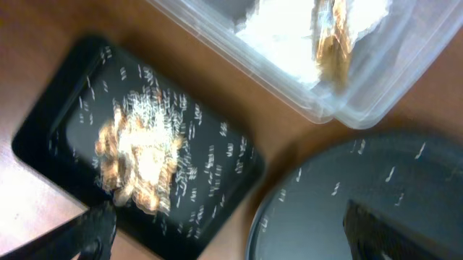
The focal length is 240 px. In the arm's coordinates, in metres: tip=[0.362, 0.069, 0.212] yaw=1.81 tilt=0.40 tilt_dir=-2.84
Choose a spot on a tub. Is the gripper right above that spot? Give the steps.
Tub: pixel (376, 79)
Spot straight below the gripper: (236, 147)
Gap right in the image ≈ 0.176 m
Gap up in the image ≈ 0.088 m
Image right, in the arm's axes = (cos(yaw), sin(yaw)) = (cos(1.81), sin(1.81)) = (-0.237, 0.972)
Image up, in the arm's axes = (-sin(yaw), cos(yaw)) = (-0.972, -0.237)
Move = gap right * image right + gap up * image up = 0.176 * (-0.237, 0.972) + 0.088 * (-0.972, -0.237) = (-0.127, 0.150) m
New position = tip + move = (0.362, 0.069) + (-0.127, 0.150) = (0.235, 0.219) m
Distance to move = sqrt((-0.127)^2 + 0.150^2) = 0.197 m
Lined up (within 0.02 m)? 0.197 >= 0.02, so no
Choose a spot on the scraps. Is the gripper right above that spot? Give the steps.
Scraps: pixel (137, 144)
Spot straight below the gripper: (236, 147)
Gap right in the image ≈ -0.129 m
Gap up in the image ≈ 0.003 m
Image right, in the arm's axes = (cos(yaw), sin(yaw)) = (cos(1.81), sin(1.81)) = (-0.237, 0.972)
Image up, in the arm's axes = (-sin(yaw), cos(yaw)) = (-0.972, -0.237)
Move = gap right * image right + gap up * image up = -0.129 * (-0.237, 0.972) + 0.003 * (-0.972, -0.237) = (0.028, -0.126) m
New position = tip + move = (0.362, 0.069) + (0.028, -0.126) = (0.390, -0.057) m
Distance to move = sqrt(0.028^2 + (-0.126)^2) = 0.129 m
Lined up (within 0.02 m)? 0.129 >= 0.02, so no
